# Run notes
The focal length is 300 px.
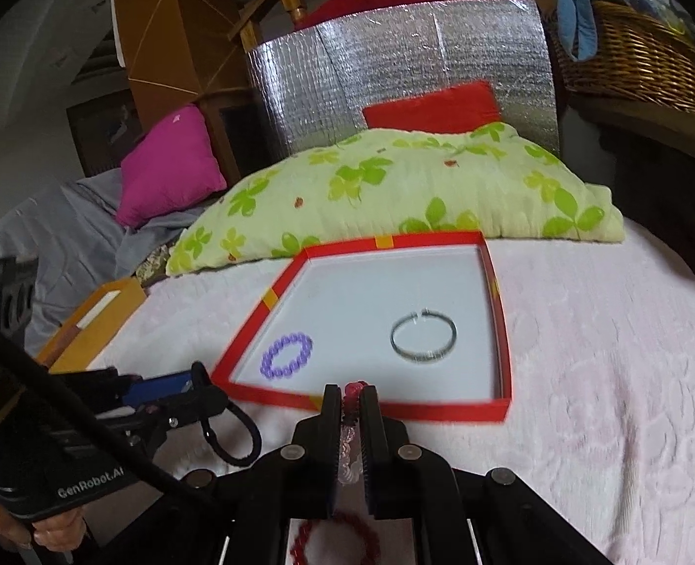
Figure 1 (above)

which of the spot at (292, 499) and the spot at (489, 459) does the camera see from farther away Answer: The spot at (489, 459)
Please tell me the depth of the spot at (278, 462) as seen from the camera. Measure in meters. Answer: ~0.065 m
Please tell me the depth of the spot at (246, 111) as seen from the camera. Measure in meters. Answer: ~0.976 m
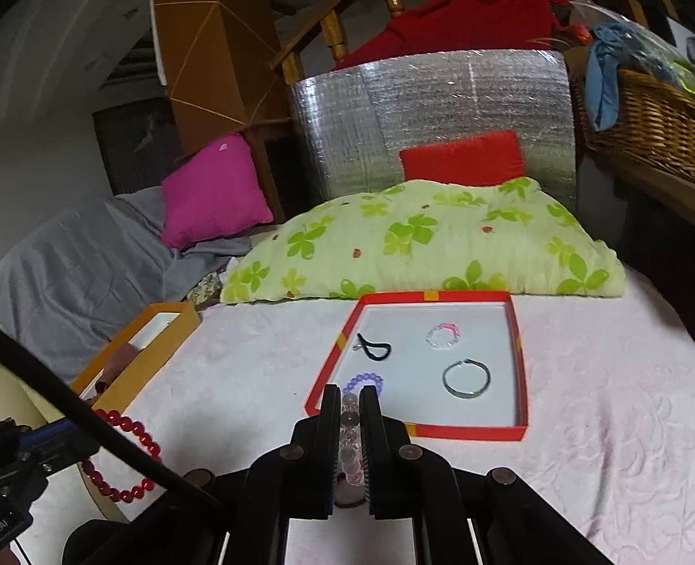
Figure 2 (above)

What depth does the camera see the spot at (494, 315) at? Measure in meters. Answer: ~0.453 m
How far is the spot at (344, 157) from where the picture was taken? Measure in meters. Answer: ~1.109 m
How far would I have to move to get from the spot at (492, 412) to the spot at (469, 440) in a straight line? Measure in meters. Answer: ~0.047 m
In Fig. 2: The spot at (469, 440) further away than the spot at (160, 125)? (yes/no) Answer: No
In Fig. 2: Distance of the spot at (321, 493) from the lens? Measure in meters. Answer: ~0.061 m
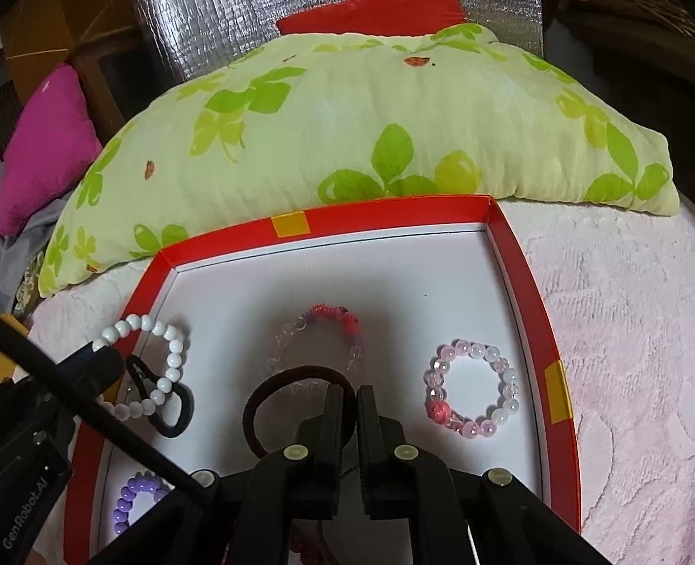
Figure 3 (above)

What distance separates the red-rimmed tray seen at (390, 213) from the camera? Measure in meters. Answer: ~0.196 m
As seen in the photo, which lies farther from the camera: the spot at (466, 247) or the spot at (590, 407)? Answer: The spot at (466, 247)
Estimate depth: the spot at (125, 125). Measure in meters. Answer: ~0.305 m
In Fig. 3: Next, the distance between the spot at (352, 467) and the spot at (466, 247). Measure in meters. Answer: ~0.146 m
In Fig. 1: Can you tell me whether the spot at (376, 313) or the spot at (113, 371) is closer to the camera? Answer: The spot at (113, 371)
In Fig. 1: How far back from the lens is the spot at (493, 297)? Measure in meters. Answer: ~0.290 m
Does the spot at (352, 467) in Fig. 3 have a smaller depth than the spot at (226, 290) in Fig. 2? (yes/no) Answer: Yes
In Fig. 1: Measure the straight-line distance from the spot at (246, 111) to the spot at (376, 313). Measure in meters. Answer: ~1.035 m
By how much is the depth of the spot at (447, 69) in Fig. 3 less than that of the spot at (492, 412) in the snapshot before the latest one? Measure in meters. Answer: 0.128 m
